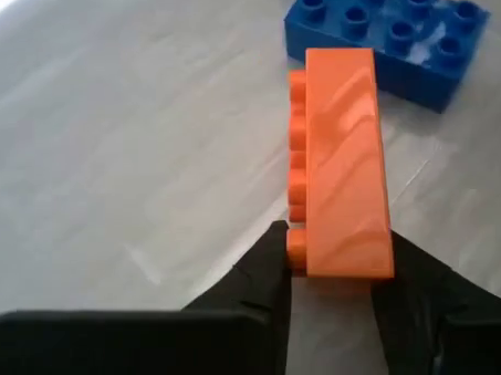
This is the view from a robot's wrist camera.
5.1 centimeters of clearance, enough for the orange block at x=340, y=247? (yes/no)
Yes.
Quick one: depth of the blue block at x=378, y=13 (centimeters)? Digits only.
12.3
